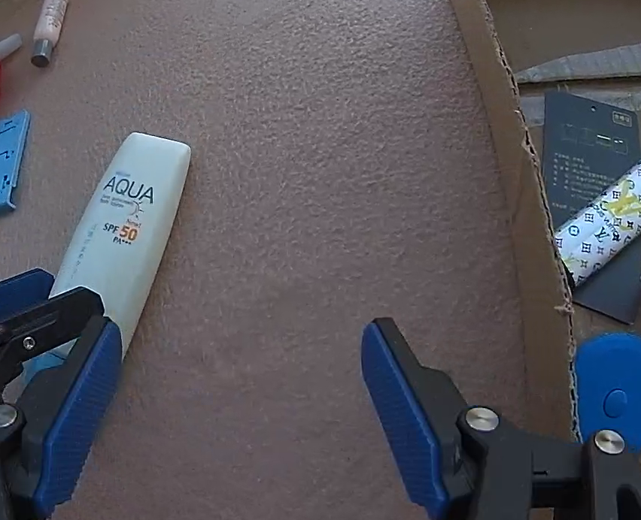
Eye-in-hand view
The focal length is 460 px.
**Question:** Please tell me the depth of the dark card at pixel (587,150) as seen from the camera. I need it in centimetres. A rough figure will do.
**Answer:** roughly 17 cm

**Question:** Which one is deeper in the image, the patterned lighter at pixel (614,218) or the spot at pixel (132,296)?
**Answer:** the spot at pixel (132,296)

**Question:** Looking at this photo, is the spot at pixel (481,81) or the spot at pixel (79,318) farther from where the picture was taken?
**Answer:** the spot at pixel (481,81)

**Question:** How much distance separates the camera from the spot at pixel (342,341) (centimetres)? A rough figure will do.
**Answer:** roughly 17 cm

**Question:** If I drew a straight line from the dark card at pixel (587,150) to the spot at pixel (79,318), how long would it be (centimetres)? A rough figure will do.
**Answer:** roughly 21 cm

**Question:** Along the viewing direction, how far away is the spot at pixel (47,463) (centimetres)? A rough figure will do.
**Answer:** roughly 6 cm

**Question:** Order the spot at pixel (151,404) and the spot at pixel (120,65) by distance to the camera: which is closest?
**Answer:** the spot at pixel (151,404)

